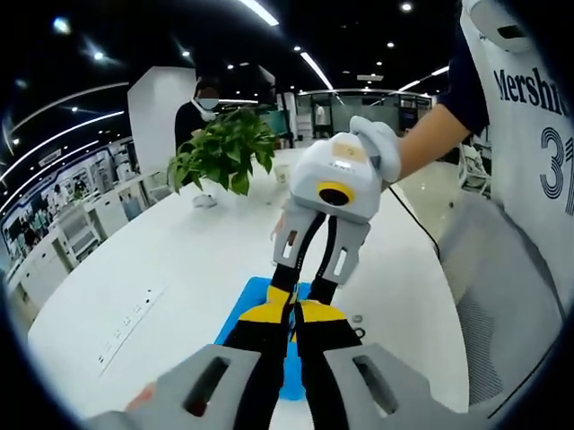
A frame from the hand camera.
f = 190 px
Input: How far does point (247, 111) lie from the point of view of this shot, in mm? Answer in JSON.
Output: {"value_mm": 548}
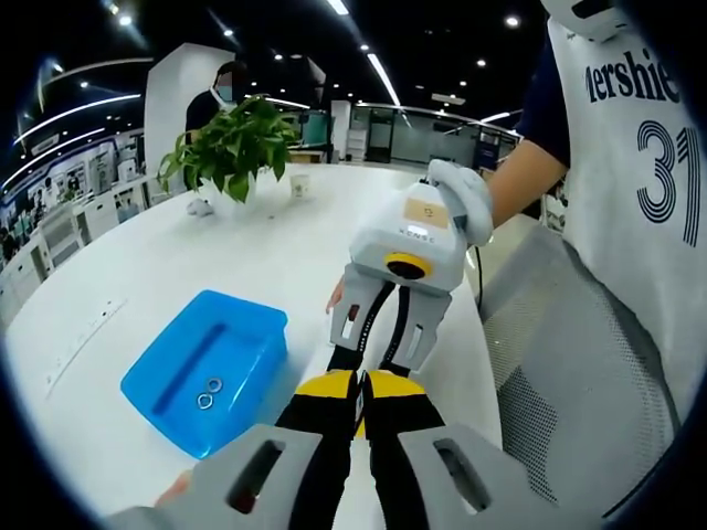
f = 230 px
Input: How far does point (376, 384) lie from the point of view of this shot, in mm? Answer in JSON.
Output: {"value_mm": 96}
